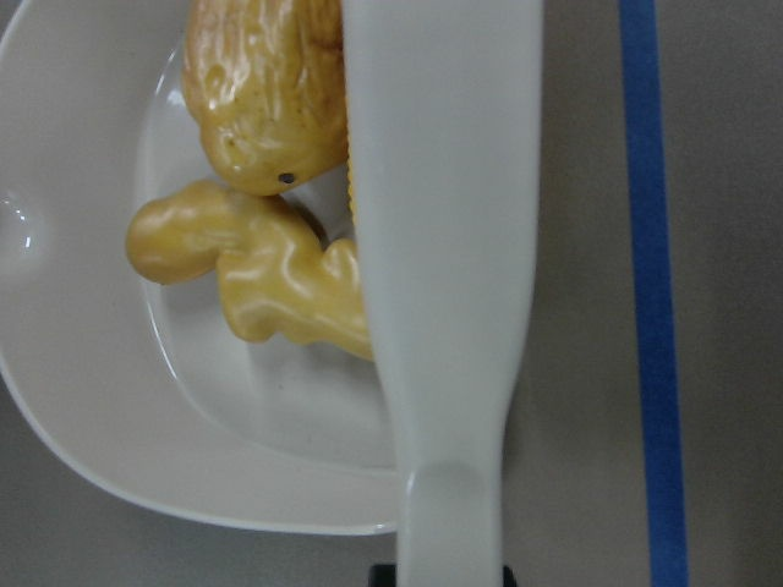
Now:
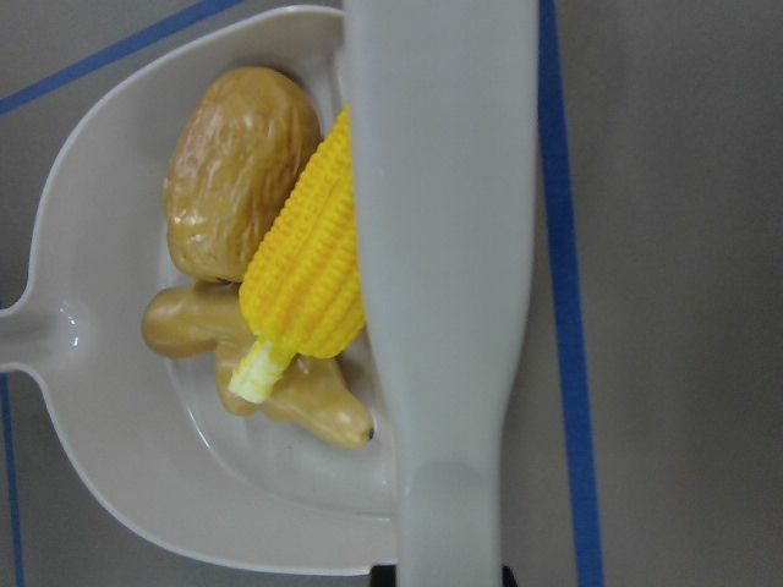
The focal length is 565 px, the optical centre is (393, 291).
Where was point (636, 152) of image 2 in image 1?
out of view
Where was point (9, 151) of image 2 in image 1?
out of view
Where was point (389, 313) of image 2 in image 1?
moved
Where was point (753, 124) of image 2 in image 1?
out of view
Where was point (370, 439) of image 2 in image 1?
hidden
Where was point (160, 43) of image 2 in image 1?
out of view
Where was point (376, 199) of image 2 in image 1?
moved
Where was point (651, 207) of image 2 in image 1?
out of view
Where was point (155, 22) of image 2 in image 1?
out of view
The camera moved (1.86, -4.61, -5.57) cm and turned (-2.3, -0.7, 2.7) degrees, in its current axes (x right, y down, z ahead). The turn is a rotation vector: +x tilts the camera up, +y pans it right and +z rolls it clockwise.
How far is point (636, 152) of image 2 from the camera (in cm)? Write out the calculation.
In image 1: out of view, so can't triangulate
Estimated depth ≈ 20.3 cm
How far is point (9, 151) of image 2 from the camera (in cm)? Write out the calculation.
In image 1: out of view, so can't triangulate
Estimated depth ≈ 38.3 cm
